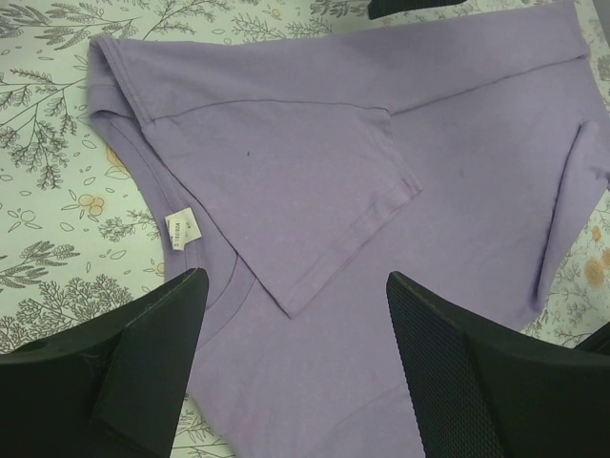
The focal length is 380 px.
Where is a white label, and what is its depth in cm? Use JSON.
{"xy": [182, 228], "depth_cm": 28.5}
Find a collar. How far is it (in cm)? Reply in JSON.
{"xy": [221, 298], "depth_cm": 29.2}
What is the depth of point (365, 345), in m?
0.33
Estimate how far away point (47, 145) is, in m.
0.26
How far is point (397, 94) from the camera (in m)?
0.39
